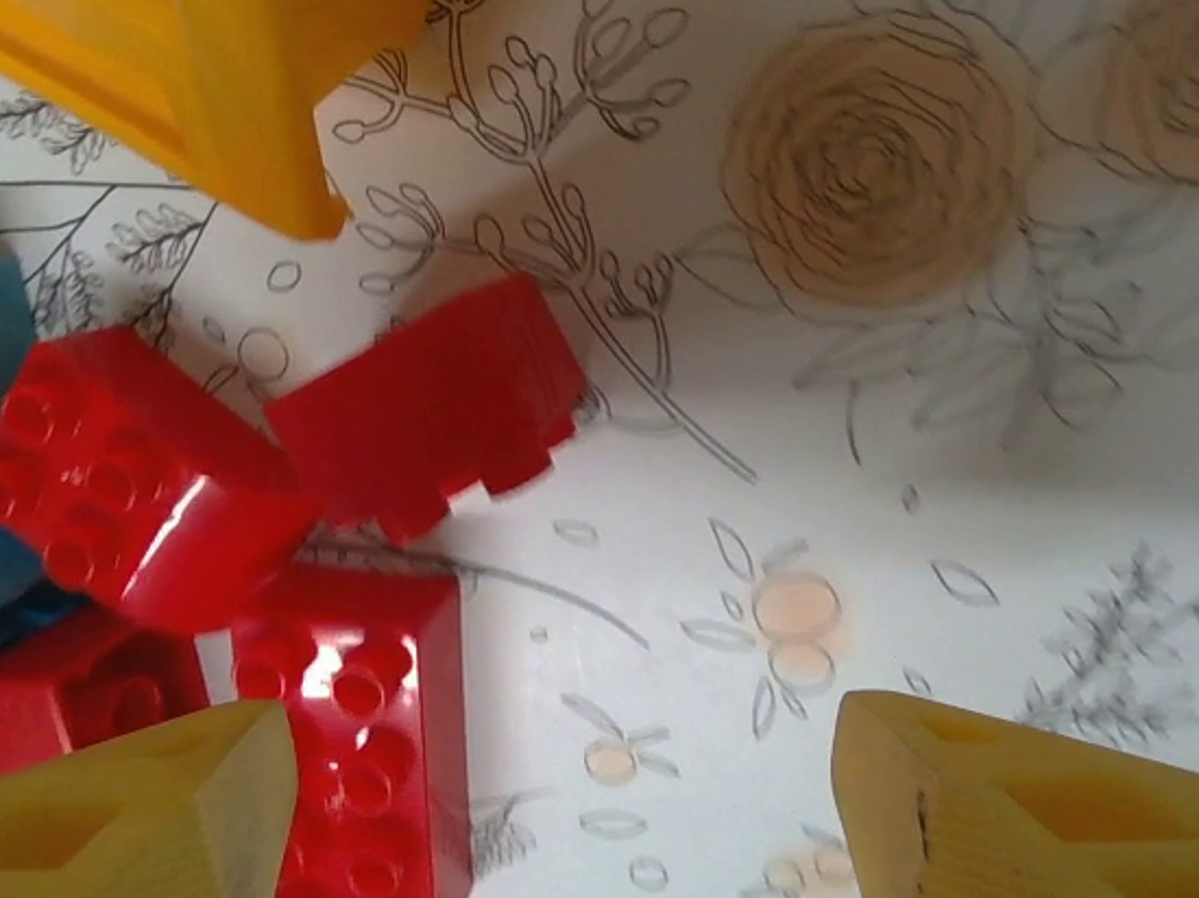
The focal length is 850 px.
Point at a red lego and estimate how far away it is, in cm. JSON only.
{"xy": [463, 399], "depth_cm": 10.1}
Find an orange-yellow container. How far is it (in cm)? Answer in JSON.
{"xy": [190, 18], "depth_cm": 7.3}
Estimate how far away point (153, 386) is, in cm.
13.5
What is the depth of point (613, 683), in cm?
14.0
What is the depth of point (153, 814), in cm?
6.6
